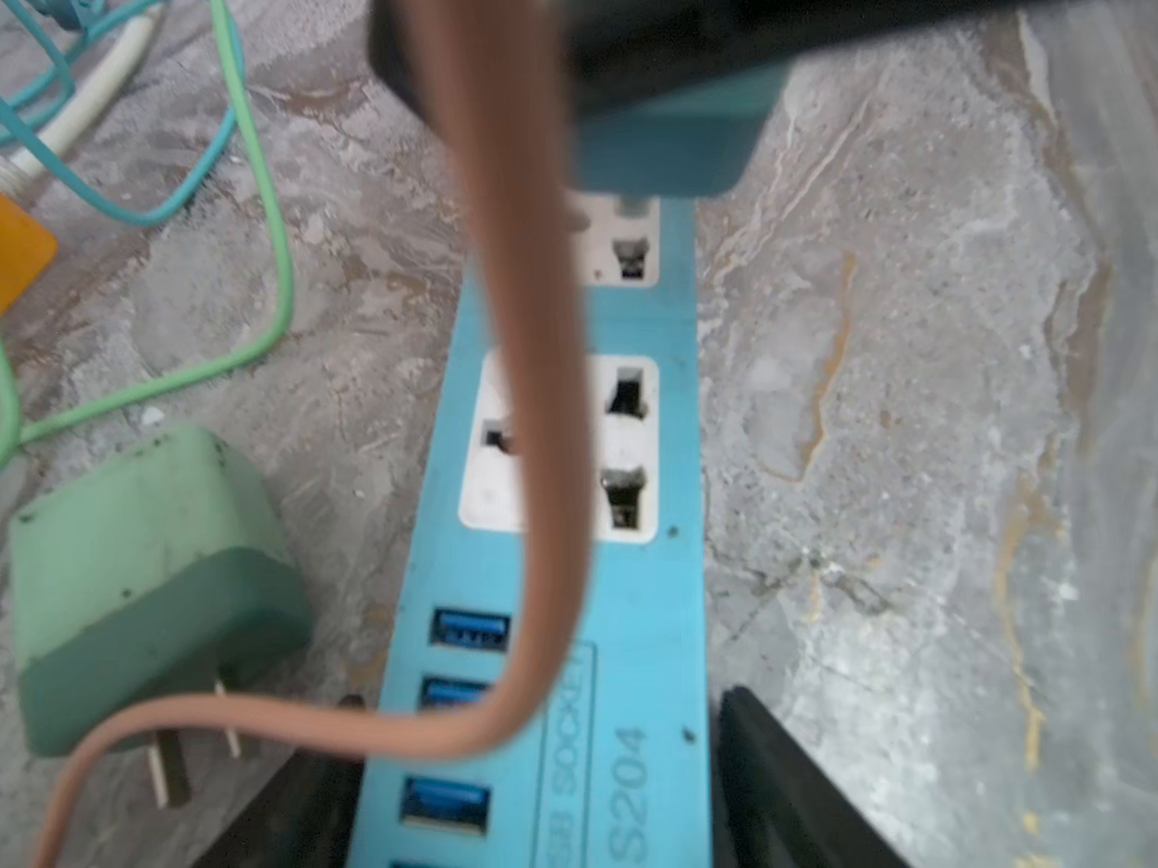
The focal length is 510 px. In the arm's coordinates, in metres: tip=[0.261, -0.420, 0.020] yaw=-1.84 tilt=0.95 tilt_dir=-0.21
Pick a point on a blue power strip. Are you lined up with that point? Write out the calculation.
Blue power strip: pixel (643, 627)
Spot straight below the gripper: (546, 710)
Offset right in the picture ≈ 0.016 m
Offset up in the picture ≈ 0.010 m
Picture right, in the arm's axes = (cos(yaw), sin(yaw)) = (cos(-1.84), sin(-1.84)) = (-0.266, -0.964)
Picture up, in the arm's axes = (-sin(yaw), cos(yaw)) = (0.964, -0.266)
Move = offset right × picture right + offset up × picture up = 0.016 × (-0.266, -0.964) + 0.010 × (0.964, -0.266) = (0.005, -0.018) m
Target = tip + move = (0.261, -0.420) + (0.005, -0.018) = (0.266, -0.438) m
Distance to move = √(0.005² + (-0.018)²) = 0.019 m
Lined up (within 0.02 m)? 0.019 < 0.02, so yes
